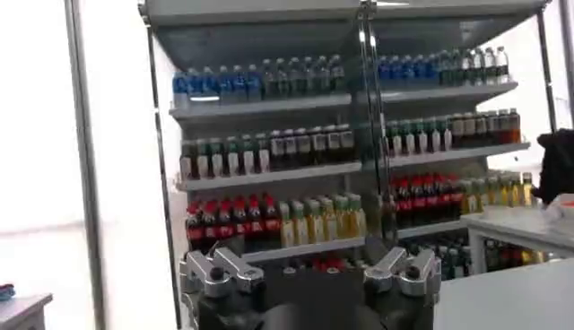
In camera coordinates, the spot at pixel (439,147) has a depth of 1.58 metres.
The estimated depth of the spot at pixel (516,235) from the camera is 1.12 metres.
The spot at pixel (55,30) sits 1.87 metres from the camera.
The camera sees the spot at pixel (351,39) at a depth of 1.47 metres.
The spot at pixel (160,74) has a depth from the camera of 1.61 metres.
